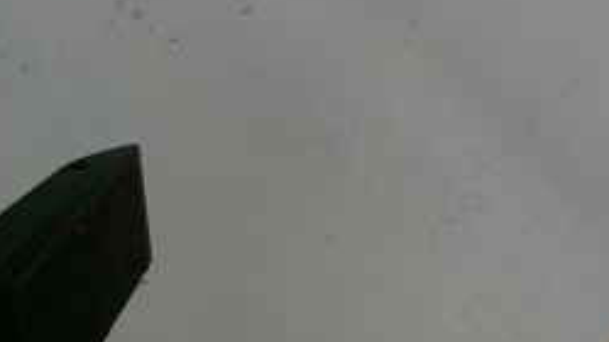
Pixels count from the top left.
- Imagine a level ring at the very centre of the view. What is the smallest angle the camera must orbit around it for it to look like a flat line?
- 74 deg
